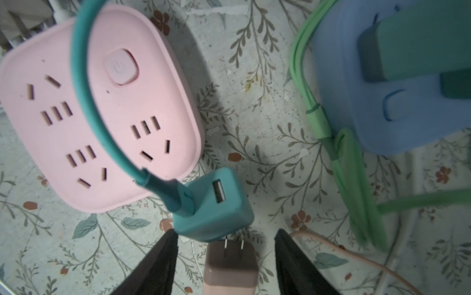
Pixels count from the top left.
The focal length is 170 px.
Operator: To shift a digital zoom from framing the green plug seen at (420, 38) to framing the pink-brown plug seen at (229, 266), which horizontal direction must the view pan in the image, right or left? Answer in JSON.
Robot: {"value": "left"}
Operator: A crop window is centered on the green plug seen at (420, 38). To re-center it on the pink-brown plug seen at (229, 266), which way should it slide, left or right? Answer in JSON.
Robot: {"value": "left"}
